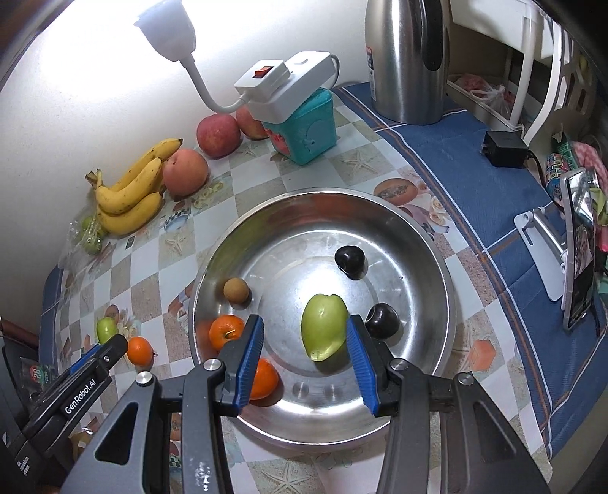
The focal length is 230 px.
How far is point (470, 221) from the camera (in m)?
0.206
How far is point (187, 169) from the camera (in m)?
0.284
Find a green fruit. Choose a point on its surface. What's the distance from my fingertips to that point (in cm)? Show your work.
Where the fingertips would meet: at (304, 325), depth ≈ 12.9 cm
Green fruit: at (326, 312), depth ≈ 17.2 cm
Forward = object depth − fingertip depth = 17.2 − 12.9 = 4.3 cm
Right of the fingertips ≈ 1.6 cm
Down from the fingertips ≈ 0.2 cm
Distance = √(forward² + right² + down²) = √(4.3² + 1.6² + 0.2²) = 4.6 cm
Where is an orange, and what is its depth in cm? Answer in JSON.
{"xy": [266, 378], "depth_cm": 17.0}
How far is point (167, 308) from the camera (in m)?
0.250
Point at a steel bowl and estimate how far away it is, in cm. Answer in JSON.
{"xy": [281, 247], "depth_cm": 24.3}
